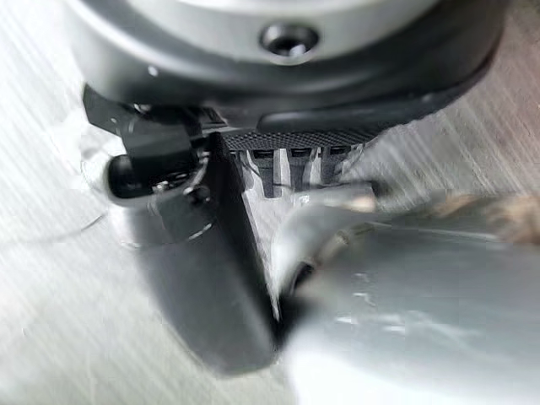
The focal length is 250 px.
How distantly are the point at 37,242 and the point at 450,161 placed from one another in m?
1.046

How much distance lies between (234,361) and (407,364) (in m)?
0.055

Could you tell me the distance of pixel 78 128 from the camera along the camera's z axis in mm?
621

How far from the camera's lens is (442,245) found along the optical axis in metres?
0.093

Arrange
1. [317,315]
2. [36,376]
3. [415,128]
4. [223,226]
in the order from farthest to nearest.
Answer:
[36,376]
[415,128]
[317,315]
[223,226]

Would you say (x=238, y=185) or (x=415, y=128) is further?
(x=415, y=128)

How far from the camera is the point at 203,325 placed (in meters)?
0.076

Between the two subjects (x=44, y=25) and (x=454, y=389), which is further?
(x=44, y=25)

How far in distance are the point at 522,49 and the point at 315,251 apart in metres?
0.639

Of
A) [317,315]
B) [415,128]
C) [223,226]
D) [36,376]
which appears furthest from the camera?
[36,376]

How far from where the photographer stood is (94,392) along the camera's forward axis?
794 mm

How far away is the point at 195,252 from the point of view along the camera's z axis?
63 millimetres

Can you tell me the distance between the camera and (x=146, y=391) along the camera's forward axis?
0.760 metres

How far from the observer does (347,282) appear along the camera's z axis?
93 millimetres

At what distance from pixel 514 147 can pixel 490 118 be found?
0.075m

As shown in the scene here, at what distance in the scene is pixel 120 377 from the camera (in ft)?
2.504

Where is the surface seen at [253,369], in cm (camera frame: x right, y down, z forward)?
(-0.6, 5.9, 9.3)

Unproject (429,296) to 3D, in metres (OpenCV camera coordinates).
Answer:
(0.052, 0.028, 0.081)

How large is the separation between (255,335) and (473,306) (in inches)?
2.66

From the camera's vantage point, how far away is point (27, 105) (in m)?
0.633

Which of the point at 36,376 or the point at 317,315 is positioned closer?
the point at 317,315

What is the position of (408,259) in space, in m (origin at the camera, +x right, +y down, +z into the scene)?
(0.052, 0.018, 0.093)

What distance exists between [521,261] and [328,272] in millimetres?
62
